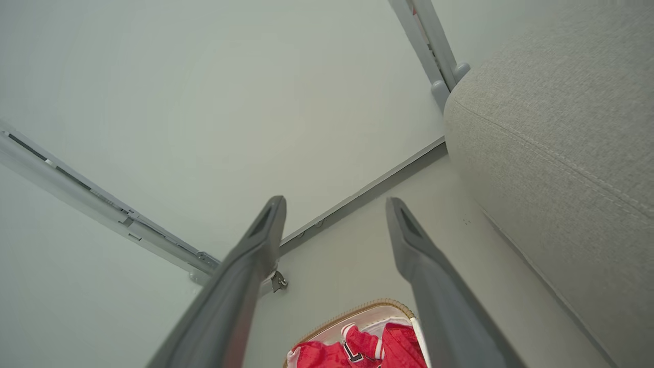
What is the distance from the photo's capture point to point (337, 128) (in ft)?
2.339

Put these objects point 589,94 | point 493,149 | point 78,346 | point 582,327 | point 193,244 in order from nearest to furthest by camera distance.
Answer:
point 589,94, point 493,149, point 582,327, point 78,346, point 193,244

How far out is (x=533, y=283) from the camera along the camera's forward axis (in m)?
0.440

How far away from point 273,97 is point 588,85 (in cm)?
59.5

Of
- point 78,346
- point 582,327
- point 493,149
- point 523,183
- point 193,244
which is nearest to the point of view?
point 523,183

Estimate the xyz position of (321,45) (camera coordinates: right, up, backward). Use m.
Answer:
(-0.011, 0.331, -0.600)

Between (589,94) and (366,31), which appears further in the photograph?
(366,31)

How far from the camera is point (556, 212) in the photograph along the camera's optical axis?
9.05 inches

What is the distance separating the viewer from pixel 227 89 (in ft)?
2.087

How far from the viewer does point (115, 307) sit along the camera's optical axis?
0.600 meters

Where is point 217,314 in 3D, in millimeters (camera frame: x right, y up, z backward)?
(-28, -33, -63)

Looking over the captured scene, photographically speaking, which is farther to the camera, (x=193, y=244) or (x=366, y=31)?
(x=193, y=244)

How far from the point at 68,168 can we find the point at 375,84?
0.918 metres

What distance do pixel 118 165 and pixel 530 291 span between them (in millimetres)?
1044

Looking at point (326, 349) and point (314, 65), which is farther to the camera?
point (314, 65)

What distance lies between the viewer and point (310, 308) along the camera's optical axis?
2.408 feet

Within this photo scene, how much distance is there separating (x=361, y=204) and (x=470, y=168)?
530mm

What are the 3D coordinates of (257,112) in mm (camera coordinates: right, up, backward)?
(-185, 190, -673)

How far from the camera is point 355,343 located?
16.91 inches

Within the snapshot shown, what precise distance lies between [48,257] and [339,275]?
0.713 meters

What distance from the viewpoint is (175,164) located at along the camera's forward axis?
0.737 meters

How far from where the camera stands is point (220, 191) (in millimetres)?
797

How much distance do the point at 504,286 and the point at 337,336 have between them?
331 mm
